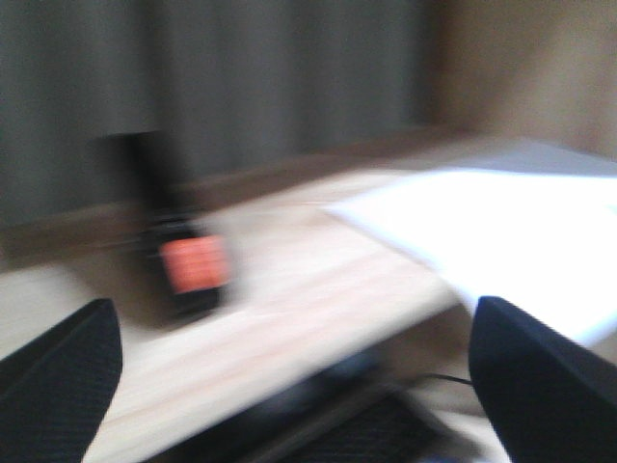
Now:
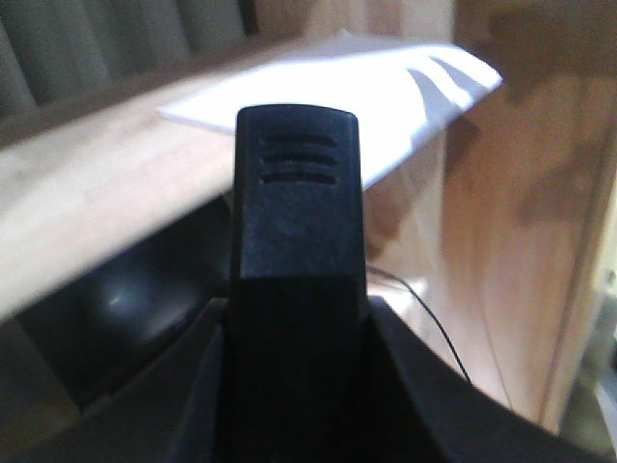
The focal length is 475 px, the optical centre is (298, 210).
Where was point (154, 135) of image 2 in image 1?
[325, 241]
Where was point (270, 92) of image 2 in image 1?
[451, 207]
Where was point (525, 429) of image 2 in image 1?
on the gripper
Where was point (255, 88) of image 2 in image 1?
[433, 198]
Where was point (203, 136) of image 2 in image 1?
[380, 256]
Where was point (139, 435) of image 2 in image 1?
on the gripper
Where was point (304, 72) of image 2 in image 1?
[489, 188]
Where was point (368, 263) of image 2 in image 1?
hidden
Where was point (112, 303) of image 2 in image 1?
hidden
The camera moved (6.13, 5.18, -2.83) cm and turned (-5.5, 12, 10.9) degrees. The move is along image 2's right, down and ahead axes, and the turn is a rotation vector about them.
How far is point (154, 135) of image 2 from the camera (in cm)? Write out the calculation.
In image 1: (325, 241)
Lens distortion: small
Corrected for the turn = (325, 241) rotated by (5.5, -12, -10.9) degrees = (227, 199)
Disparity in x = 227 - 154 = 73 px
Pixels from centre = 227 - 298 = -71 px
Depth = (focal length × move right - pixels from centre × move ahead) / disparity = (475 × 6.13 - (-71) × (-2.83)) / 73 = (2911.75 - 200.93) / 73 = 2710.82 / 73 = 37.1 cm
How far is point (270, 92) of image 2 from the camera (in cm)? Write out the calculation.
In image 1: (451, 207)
Lens distortion: small
Corrected for the turn = (451, 207) rotated by (5.5, -12, -10.9) degrees = (341, 144)
Disparity in x = 341 - 270 = 71 px
Pixels from centre = 341 - 298 = 43 px
Depth = (focal length × move right - pixels from centre × move ahead) / disparity = (475 × 6.13 - 43 × (-2.83)) / 71 = (2911.75 - (-121.69)) / 71 = 3033.44 / 71 = 42.7 cm
